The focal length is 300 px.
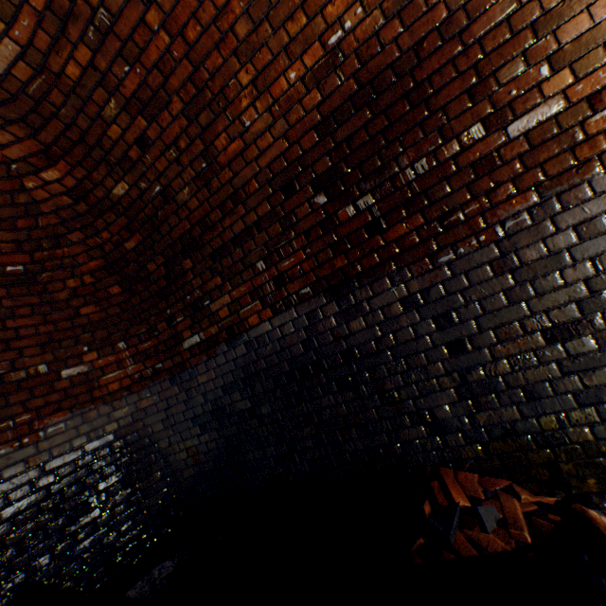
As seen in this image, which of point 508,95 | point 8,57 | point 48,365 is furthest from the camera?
point 48,365

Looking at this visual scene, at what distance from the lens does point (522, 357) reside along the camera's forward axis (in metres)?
1.76

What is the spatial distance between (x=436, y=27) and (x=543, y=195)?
108 centimetres

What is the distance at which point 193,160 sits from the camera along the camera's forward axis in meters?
2.38

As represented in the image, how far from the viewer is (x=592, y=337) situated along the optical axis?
1.60m

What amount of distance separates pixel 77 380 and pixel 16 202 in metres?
1.68

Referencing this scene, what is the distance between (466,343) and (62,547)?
11.5 ft

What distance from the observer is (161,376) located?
10.5ft

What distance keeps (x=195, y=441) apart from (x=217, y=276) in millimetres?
1743

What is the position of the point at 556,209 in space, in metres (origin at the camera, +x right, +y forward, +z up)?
(1.35, 1.61, 0.50)

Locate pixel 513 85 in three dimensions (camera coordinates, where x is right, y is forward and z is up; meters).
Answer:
(1.11, 1.60, 1.15)

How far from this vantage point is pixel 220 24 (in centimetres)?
186

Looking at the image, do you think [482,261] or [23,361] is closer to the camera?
[482,261]

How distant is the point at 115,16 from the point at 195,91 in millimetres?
558

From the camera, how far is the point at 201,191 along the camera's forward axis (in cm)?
249

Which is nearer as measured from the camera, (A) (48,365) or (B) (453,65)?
(B) (453,65)

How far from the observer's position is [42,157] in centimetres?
246

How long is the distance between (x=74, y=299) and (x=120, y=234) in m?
0.85

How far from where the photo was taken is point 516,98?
1608mm

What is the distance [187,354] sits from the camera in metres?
3.05

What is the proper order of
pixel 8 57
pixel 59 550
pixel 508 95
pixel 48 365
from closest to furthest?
pixel 508 95
pixel 8 57
pixel 59 550
pixel 48 365

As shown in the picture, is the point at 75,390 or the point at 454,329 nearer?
the point at 454,329

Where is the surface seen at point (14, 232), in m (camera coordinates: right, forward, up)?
(-2.53, 2.66, 0.62)
